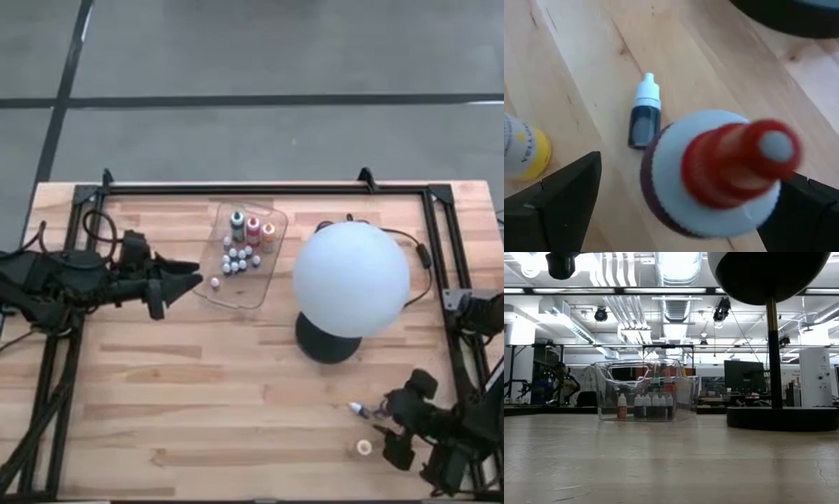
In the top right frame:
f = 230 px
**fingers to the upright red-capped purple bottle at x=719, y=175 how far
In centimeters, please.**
7.0 centimetres

